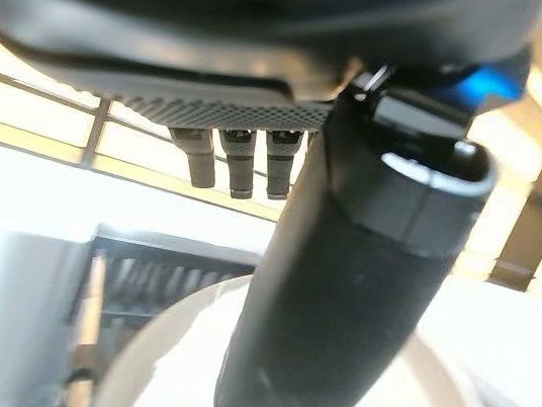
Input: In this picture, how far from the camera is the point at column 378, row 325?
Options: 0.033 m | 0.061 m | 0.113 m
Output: 0.061 m
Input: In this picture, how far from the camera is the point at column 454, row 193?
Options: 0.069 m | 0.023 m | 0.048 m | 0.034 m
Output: 0.048 m
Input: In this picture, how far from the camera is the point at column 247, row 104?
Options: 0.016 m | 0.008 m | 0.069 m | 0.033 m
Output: 0.069 m
